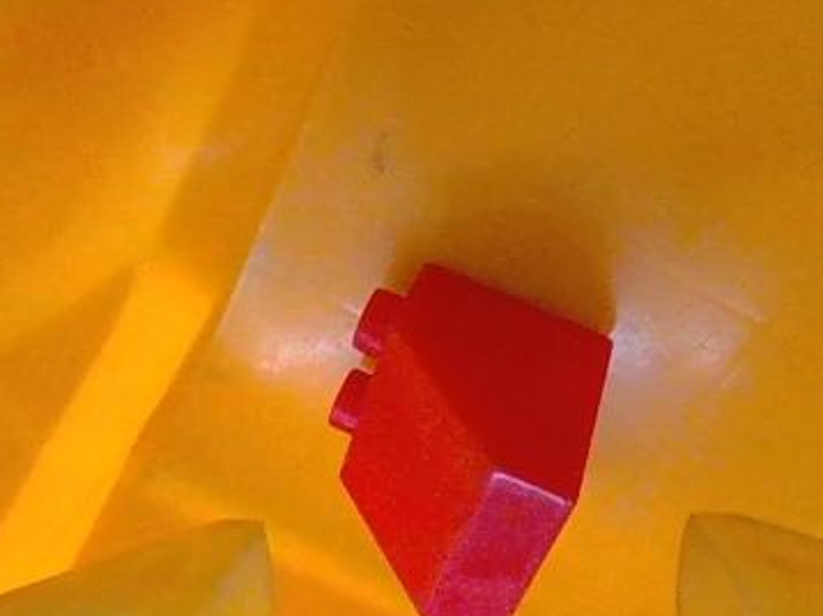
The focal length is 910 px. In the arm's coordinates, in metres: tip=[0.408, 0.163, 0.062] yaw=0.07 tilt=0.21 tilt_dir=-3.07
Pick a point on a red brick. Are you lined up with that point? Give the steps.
Red brick: at (474, 440)
Spot straight below the gripper: (483, 525)
Error right in the image ≈ -0.001 m
Error up in the image ≈ 0.009 m
Image right, in the arm's axes = (cos(yaw), sin(yaw)) = (cos(0.07), sin(0.07)) = (0.998, 0.070)
Image up, in the arm's axes = (-sin(yaw), cos(yaw)) = (-0.070, 0.998)
Move = error right * image right + error up * image up = -0.001 * (0.998, 0.070) + 0.009 * (-0.070, 0.998) = (-0.002, 0.009) m
Goal = tip + move = (0.408, 0.163) + (-0.002, 0.009) = (0.406, 0.172) m
Length of the move = sqrt((-0.002)^2 + 0.009^2) = 0.009 m
Lined up (within 0.02 m)? 0.009 < 0.02, so yes
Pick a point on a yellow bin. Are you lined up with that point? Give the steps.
Yellow bin: at (814, 60)
Spot straight below the gripper: (483, 525)
Error right in the image ≈ 0.032 m
Error up in the image ≈ 0.044 m
Image right, in the arm's axes = (cos(yaw), sin(yaw)) = (cos(0.07), sin(0.07)) = (0.998, 0.070)
Image up, in the arm's axes = (-sin(yaw), cos(yaw)) = (-0.070, 0.998)
Move = error right * image right + error up * image up = 0.032 * (0.998, 0.070) + 0.044 * (-0.070, 0.998) = (0.029, 0.046) m
Goal = tip + move = (0.408, 0.163) + (0.029, 0.046) = (0.437, 0.209) m
Length of the move = sqrt(0.029^2 + 0.046^2) = 0.054 m
Lined up (within 0.02 m)? 0.054 >= 0.02, so no
